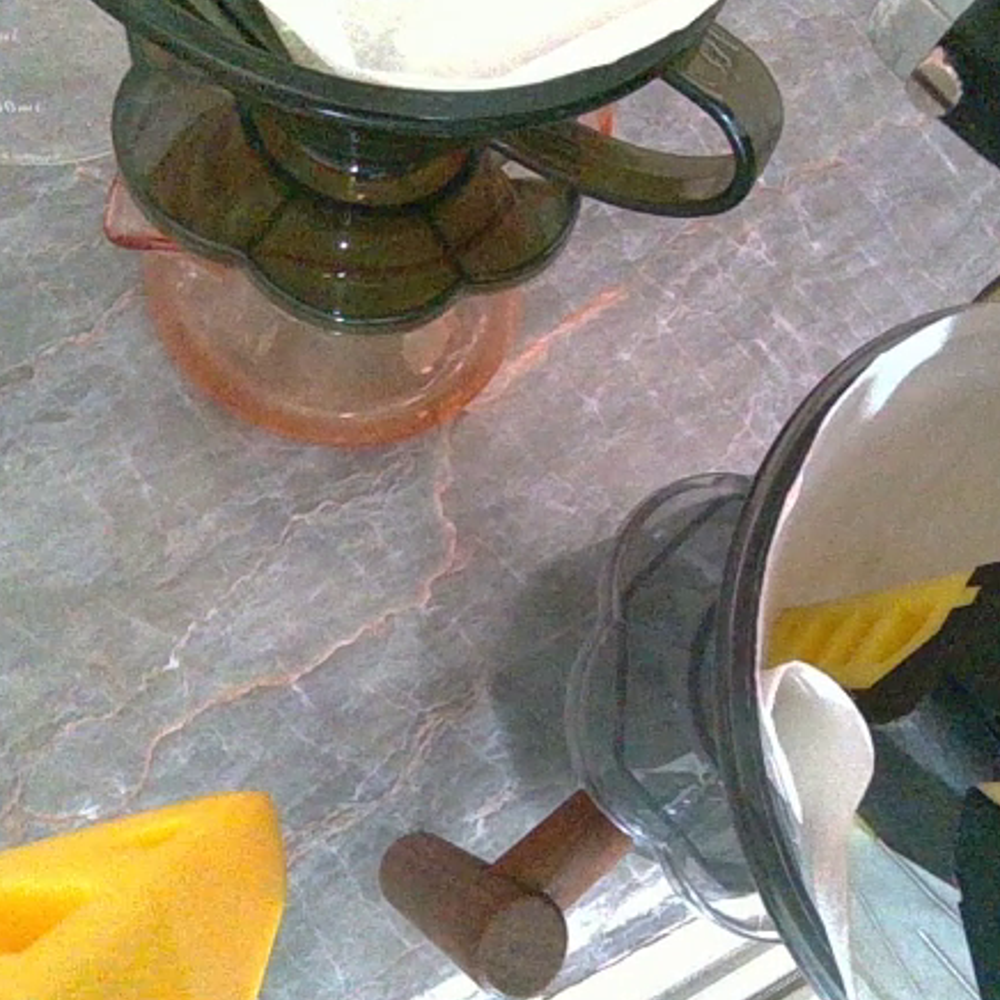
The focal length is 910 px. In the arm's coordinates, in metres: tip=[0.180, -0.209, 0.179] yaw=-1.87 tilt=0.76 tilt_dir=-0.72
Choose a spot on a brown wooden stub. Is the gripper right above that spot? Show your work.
Brown wooden stub: pixel (485, 897)
Spot straight below the gripper: (403, 761)
Gap right in the picture ≈ 0.006 m
Gap up in the picture ≈ -0.022 m
Picture right, in the arm's axes = (cos(yaw), sin(yaw)) = (cos(-1.87), sin(-1.87)) = (-0.295, -0.956)
Picture up, in the arm's axes = (-sin(yaw), cos(yaw)) = (0.956, -0.295)
Move = gap right · picture right + gap up · picture up = 0.006 · (-0.295, -0.956) + (-0.022) · (0.956, -0.295) = (-0.023, 0.001) m
Goal = tip + move = (0.180, -0.209) + (-0.023, 0.001) = (0.157, -0.208) m
Distance to move = √((-0.023)² + 0.001²) = 0.023 m
Lined up (within 0.02 m)? 0.023 ≥ 0.02, so no
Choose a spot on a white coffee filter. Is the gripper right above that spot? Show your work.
White coffee filter: pixel (987, 441)
Spot straight below the gripper: (403, 761)
Gap right in the picture ≈ 0.061 m
Gap up in the picture ≈ 0.050 m
Picture right, in the arm's axes = (cos(yaw), sin(yaw)) = (cos(-1.87), sin(-1.87)) = (-0.295, -0.956)
Picture up, in the arm's axes = (-sin(yaw), cos(yaw)) = (0.956, -0.295)
Move = gap right · picture right + gap up · picture up = 0.061 · (-0.295, -0.956) + 0.050 · (0.956, -0.295) = (0.030, -0.073) m
Goal = tip + move = (0.180, -0.209) + (0.030, -0.073) = (0.210, -0.282) m
Distance to move = √(0.030² + (-0.073)²) = 0.079 m
Lined up (within 0.02 m)? 0.079 ≥ 0.02, so no
